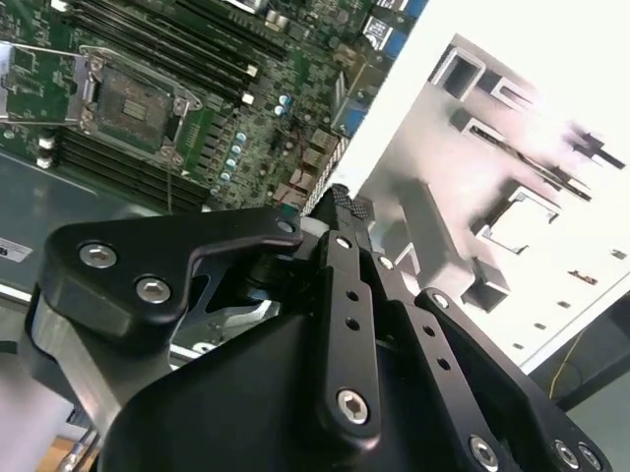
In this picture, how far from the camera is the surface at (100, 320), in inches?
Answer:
I'd say 2.7 in.
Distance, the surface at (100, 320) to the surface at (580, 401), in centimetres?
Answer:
Close to 225.8 cm.
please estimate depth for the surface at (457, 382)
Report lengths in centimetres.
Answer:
8.2 cm.
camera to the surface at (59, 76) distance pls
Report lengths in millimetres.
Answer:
Depth: 321 mm.
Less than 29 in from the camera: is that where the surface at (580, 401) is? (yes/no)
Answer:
No
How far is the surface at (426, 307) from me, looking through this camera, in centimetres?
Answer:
It's 11.9 cm away.
